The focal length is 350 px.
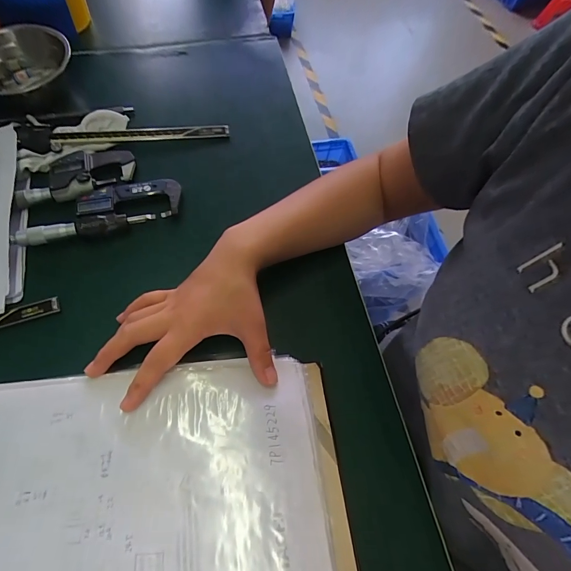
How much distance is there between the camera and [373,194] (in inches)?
13.66

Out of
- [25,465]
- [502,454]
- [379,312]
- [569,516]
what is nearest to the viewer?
[569,516]

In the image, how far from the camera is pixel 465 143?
23.9cm

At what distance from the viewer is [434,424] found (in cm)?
24.0

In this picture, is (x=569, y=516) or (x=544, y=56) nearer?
(x=569, y=516)

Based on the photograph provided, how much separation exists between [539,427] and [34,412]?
0.327 meters

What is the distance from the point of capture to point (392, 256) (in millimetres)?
712

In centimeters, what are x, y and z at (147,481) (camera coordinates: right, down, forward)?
(-10.2, 14.5, 24.0)

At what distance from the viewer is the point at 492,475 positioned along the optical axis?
0.665 ft

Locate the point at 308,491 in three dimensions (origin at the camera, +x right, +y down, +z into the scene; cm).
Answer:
(1.5, 15.0, 25.2)

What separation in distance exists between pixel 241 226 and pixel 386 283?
18.81 inches

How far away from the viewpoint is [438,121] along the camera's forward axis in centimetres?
25.2

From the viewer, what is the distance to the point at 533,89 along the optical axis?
0.208m

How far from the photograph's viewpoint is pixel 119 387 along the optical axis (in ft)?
0.869

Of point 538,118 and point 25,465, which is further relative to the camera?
point 25,465

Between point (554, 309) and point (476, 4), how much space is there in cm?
238.1

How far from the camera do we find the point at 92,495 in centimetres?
23.0

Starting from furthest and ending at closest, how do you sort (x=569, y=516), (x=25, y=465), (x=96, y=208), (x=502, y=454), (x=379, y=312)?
(x=379, y=312), (x=96, y=208), (x=25, y=465), (x=502, y=454), (x=569, y=516)

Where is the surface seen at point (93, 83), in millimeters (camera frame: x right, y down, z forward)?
(-277, -290, 472)

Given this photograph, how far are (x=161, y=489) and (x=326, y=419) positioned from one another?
14.0 centimetres

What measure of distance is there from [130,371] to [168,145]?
0.268 meters

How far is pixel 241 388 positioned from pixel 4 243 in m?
0.273

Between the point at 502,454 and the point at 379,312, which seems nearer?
the point at 502,454
